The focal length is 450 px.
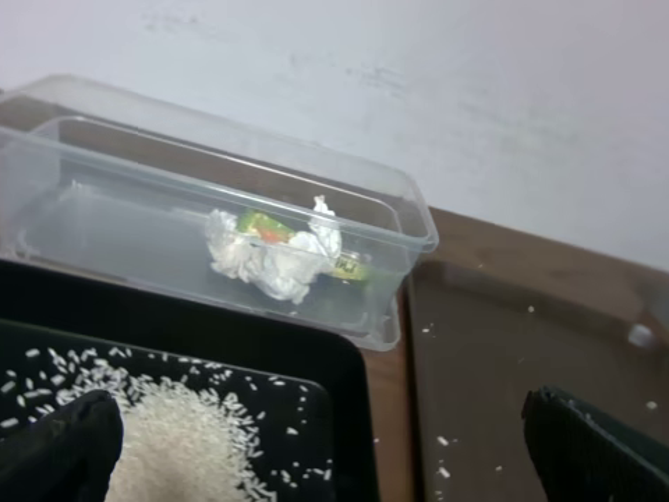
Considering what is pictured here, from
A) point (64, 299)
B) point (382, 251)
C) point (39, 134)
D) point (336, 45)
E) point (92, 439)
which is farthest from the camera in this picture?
point (336, 45)

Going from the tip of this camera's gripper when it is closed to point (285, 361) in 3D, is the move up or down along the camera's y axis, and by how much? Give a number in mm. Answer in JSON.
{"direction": "down", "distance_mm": 42}

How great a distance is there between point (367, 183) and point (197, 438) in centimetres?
26.6

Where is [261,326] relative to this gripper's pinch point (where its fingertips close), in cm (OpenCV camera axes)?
(-4.4, 1.6, 20.1)

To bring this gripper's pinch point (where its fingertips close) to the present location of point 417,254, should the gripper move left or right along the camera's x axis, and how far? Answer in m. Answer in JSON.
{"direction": "right", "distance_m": 0.064}

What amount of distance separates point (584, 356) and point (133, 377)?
1.322 feet

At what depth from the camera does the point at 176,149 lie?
1.315ft

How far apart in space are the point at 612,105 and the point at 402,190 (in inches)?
14.49

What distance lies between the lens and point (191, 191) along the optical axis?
29.1cm

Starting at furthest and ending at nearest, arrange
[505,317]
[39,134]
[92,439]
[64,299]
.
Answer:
[505,317]
[39,134]
[64,299]
[92,439]

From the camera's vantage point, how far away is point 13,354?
0.26 meters

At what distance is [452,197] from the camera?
2.137 feet

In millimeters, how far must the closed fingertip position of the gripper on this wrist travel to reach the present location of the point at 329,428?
210

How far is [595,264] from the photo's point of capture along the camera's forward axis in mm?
650

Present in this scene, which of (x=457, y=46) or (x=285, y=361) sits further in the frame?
(x=457, y=46)

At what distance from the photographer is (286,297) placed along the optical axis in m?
0.35

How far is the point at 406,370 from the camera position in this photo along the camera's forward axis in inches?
13.96

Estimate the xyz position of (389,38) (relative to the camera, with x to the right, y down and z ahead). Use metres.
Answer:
(0.065, -0.253, 0.540)

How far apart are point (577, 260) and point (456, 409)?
406 millimetres

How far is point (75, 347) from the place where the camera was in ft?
0.92

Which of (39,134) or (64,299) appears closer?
(64,299)

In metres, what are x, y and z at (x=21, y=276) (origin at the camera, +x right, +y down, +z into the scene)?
(-0.193, 0.016, 0.269)

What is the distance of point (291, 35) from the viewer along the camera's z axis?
0.54 m

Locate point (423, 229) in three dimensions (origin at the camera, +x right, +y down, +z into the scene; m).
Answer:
(0.067, -0.016, 0.347)

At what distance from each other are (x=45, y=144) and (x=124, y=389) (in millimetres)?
159

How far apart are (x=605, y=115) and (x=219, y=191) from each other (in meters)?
0.54
